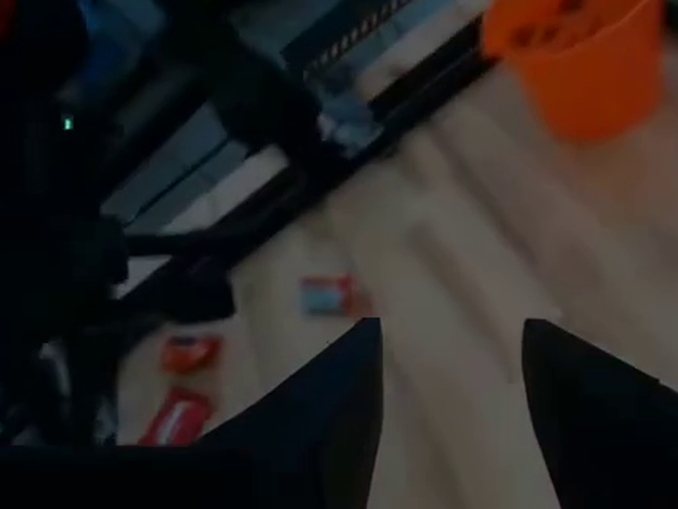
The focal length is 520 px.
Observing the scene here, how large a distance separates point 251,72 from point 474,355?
1.150 ft

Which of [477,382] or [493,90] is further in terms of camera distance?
[493,90]

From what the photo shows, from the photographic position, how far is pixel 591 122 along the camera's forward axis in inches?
16.70

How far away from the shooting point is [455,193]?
1.662ft

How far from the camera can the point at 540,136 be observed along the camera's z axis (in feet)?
1.585

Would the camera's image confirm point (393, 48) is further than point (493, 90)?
Yes

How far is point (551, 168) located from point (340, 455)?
1.464 ft

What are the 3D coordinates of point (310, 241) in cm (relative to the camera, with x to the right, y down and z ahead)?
(-3.1, -1.4, 59.8)

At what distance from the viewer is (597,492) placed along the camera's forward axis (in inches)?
2.74

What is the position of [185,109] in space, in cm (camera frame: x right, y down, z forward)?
(-26.3, -25.3, 94.3)

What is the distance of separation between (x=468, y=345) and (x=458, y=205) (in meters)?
0.149

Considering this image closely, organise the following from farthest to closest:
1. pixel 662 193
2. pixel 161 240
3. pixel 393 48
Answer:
pixel 393 48 → pixel 161 240 → pixel 662 193

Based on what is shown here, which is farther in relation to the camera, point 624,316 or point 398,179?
point 398,179

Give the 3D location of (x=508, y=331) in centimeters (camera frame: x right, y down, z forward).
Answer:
(13.4, 6.1, 39.8)

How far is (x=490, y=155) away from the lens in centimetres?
50.6

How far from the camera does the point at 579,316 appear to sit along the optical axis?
369mm

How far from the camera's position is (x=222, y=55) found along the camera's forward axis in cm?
52.2

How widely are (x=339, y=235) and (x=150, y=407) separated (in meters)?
0.284

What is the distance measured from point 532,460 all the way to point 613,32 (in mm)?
309

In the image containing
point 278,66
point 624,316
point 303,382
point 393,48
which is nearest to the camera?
point 303,382

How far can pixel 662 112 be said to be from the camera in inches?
16.34

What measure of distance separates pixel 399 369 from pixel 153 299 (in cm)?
22.0

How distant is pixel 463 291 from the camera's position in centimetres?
44.3
